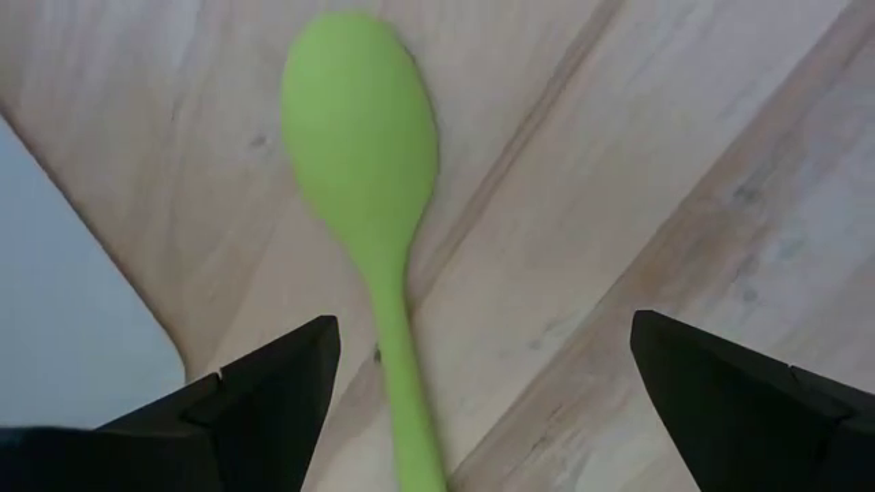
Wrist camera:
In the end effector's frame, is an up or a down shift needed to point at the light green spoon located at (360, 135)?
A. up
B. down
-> A
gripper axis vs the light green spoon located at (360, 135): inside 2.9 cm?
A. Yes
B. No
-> B
